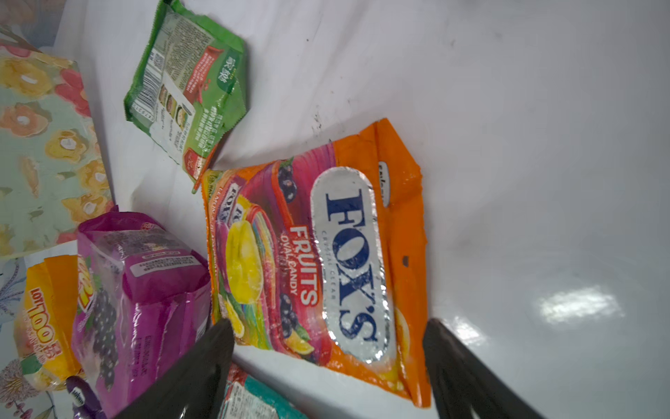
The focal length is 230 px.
### Camera-to-point at (582, 374) range? A rough figure will do.
It's 10 cm away.

### Has the point at (159, 183) got more than 10 cm of space between it and the camera? Reply YES or NO.
YES

### What is the distance between the camera and the point at (186, 72)? A rough figure will do.
Estimated at 19 cm.

### Which is closest to the camera between the point at (437, 198) and the point at (162, 235)?
The point at (437, 198), by the look of it.

### Between the point at (159, 183) and the point at (437, 198), how far is it? A rough figure will do.
Just about 28 cm.

### does the point at (485, 352) exceed 6.9 cm in distance from the camera
Reply YES or NO.
YES

